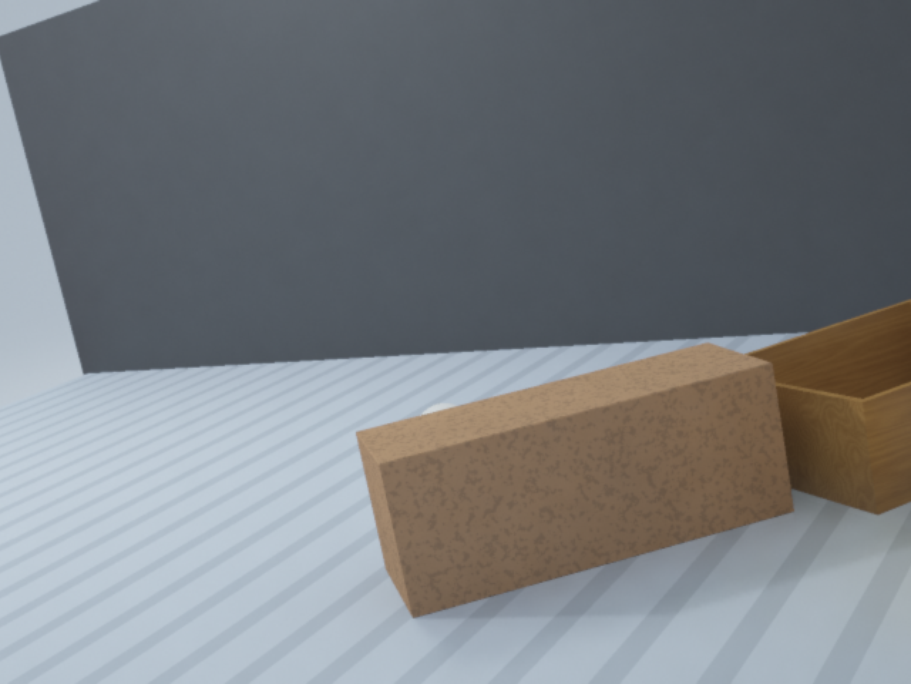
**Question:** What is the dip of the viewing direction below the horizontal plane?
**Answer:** 11 deg.

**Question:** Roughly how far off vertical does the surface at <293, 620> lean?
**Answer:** 90 deg.

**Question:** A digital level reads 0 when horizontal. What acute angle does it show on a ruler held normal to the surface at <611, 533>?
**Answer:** 0 deg.

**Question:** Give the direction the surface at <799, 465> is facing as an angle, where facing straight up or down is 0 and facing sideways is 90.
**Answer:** 90 deg.

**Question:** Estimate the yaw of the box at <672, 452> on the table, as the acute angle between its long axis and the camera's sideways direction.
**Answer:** 15 deg.

